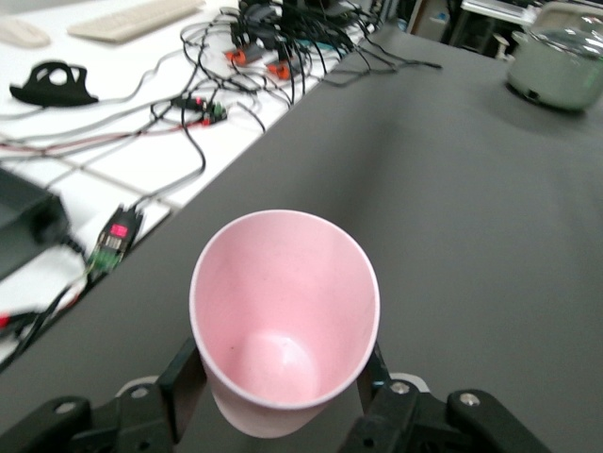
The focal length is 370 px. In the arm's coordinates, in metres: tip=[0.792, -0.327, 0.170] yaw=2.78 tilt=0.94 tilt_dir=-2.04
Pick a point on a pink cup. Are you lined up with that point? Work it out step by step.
Pink cup: at (283, 311)
Going straight down, the gripper lands at: (277, 386)
Offset right in the image ≈ -0.001 m
Offset up in the image ≈ 0.028 m
Image right, in the arm's axes = (cos(yaw), sin(yaw)) = (cos(2.78), sin(2.78)) = (-0.935, 0.354)
Image up, in the arm's axes = (-sin(yaw), cos(yaw)) = (-0.354, -0.935)
Move = offset right · image right + offset up · image up = -0.001 · (-0.935, 0.354) + 0.028 · (-0.354, -0.935) = (-0.009, -0.027) m
New position = tip + move = (0.792, -0.327) + (-0.009, -0.027) = (0.783, -0.354) m
Length of the move = √((-0.009)² + (-0.027)²) = 0.028 m
Lined up (within 0.02 m)? 0.028 ≥ 0.02, so no
